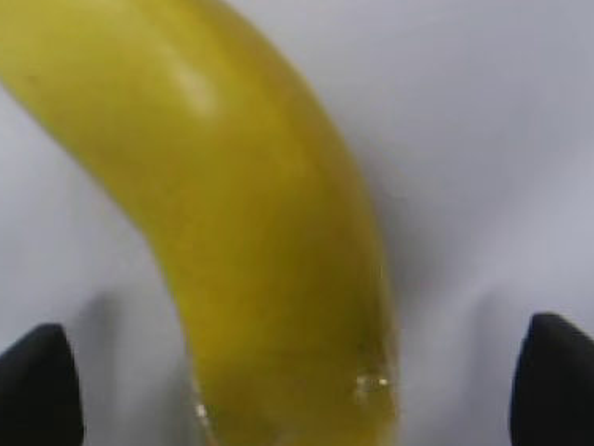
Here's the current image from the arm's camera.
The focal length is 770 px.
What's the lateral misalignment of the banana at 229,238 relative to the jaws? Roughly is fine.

It's 1 centimetre left.

